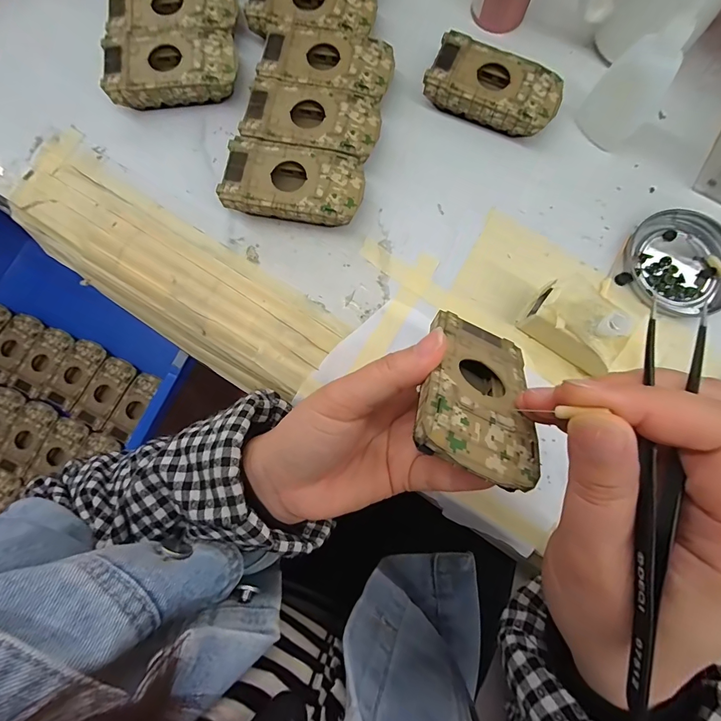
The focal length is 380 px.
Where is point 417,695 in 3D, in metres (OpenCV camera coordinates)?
(0.033, 0.192, 0.220)

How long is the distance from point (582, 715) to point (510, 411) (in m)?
0.132

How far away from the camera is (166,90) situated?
286 millimetres

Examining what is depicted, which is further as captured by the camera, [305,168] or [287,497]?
[305,168]

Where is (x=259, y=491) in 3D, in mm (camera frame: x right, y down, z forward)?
(-54, 70, 206)

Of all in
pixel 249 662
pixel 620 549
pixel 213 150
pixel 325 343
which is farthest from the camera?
pixel 213 150

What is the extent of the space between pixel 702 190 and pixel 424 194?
21.4 cm

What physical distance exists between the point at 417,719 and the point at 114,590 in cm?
16.9

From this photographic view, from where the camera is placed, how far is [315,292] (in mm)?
279

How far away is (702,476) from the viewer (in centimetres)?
11.2

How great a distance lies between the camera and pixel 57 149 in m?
0.296

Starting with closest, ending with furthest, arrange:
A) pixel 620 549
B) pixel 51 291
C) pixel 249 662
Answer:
1. pixel 620 549
2. pixel 249 662
3. pixel 51 291

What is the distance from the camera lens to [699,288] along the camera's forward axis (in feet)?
0.913

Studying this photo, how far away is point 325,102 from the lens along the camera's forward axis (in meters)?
0.278

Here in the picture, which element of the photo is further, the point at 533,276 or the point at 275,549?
the point at 533,276

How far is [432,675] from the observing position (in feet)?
0.796

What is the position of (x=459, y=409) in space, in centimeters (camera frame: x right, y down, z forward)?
(3.9, 2.0, 15.3)

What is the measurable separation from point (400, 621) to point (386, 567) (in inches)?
2.41

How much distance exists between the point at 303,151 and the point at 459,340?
0.182 m

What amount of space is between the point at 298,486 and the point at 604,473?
0.447 ft

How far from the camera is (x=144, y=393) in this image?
0.545m

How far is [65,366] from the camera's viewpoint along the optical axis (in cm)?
54.5

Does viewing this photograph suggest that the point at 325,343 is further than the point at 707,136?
No
